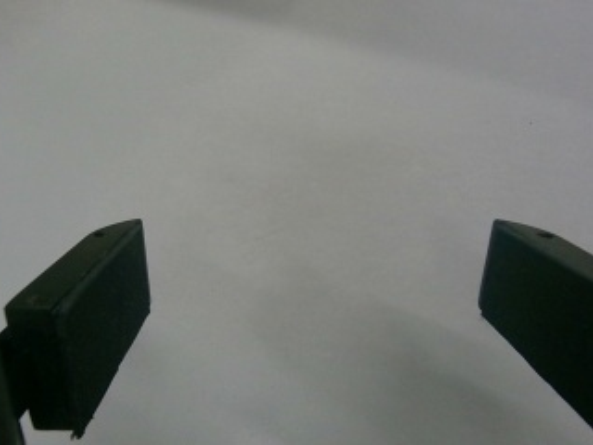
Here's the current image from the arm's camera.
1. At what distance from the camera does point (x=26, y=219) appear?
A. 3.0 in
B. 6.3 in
B. 6.3 in
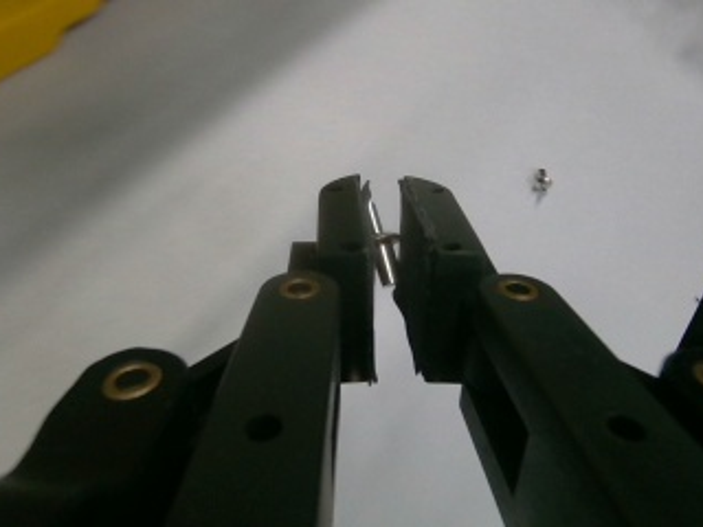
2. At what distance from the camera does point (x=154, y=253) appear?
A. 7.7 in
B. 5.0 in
A. 7.7 in
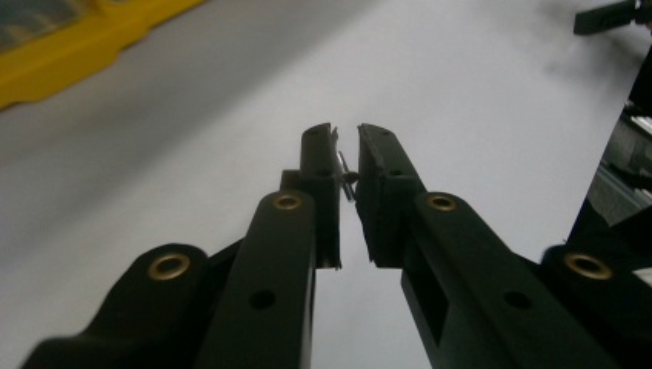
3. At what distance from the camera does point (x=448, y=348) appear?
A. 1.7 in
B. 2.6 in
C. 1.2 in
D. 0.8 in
B. 2.6 in
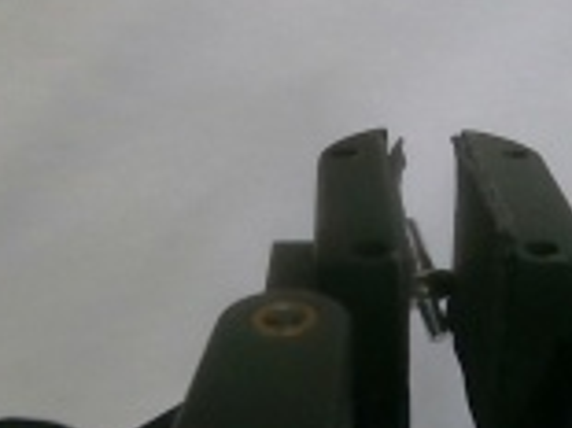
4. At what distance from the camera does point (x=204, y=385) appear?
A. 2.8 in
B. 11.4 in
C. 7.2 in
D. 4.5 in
A. 2.8 in
